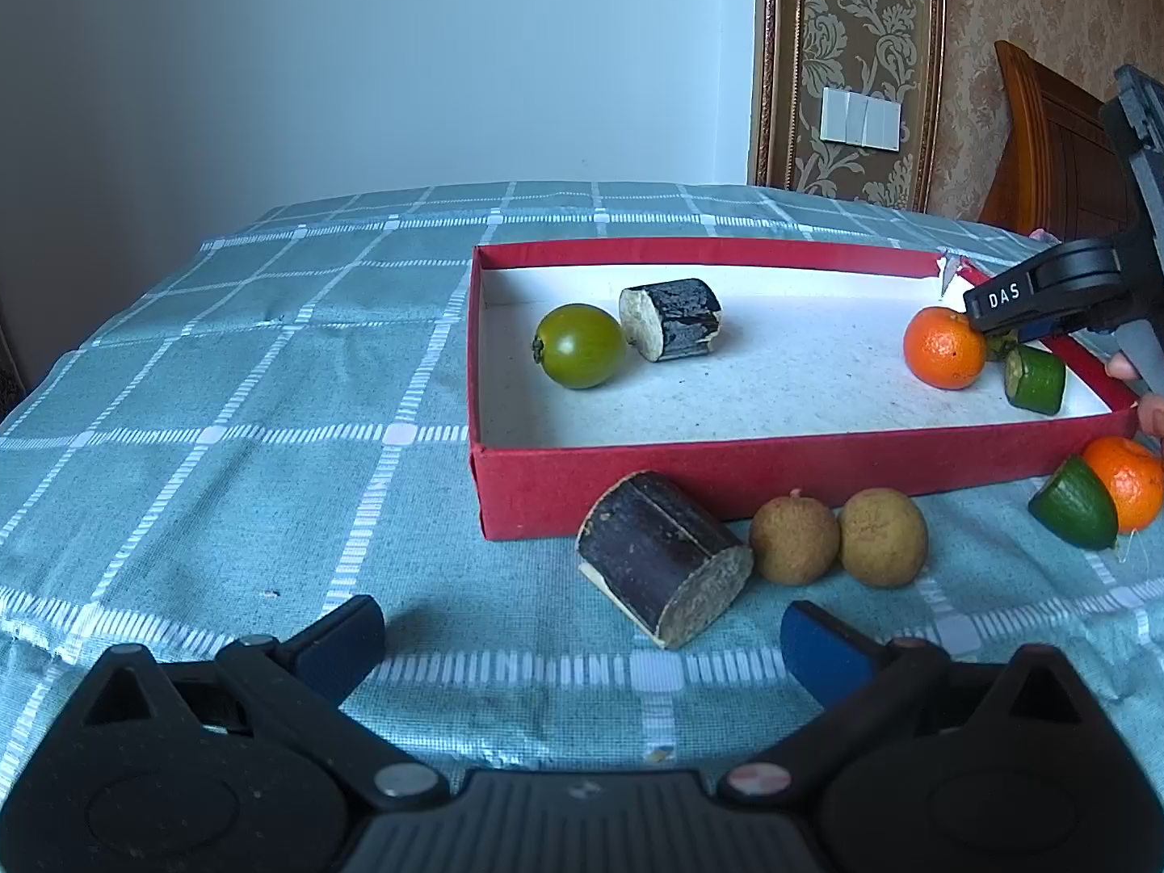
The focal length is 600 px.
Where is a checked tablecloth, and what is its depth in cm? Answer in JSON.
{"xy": [238, 402], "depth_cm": 24.1}
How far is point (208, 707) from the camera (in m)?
0.080
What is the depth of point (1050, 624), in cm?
14.1
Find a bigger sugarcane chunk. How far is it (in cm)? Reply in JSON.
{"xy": [663, 566], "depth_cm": 13.2}
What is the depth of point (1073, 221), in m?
0.923
